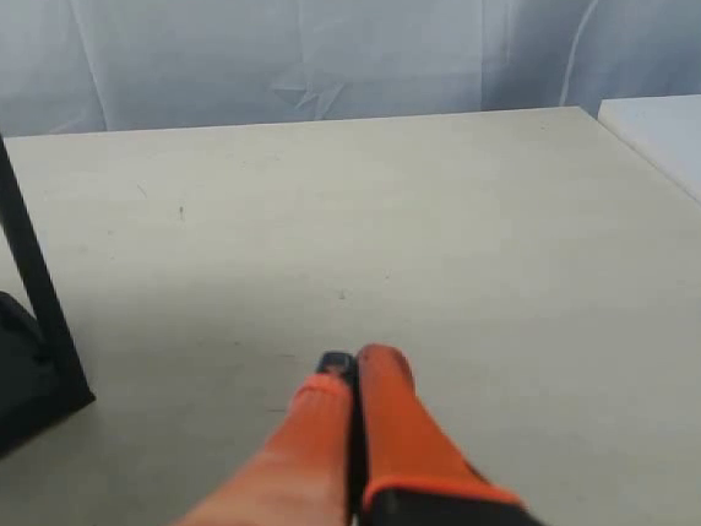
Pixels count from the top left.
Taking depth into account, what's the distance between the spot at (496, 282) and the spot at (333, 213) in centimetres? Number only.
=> 15.3
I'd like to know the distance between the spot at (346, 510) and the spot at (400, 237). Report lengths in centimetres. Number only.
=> 41.7
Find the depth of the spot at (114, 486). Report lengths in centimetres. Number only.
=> 30.7
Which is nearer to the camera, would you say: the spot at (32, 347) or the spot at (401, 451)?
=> spot at (401, 451)
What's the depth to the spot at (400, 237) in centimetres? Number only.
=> 48.2
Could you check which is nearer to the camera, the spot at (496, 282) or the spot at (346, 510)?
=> spot at (346, 510)
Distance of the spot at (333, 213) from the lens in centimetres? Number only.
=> 51.1
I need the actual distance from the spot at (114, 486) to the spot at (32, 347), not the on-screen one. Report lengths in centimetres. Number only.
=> 10.6
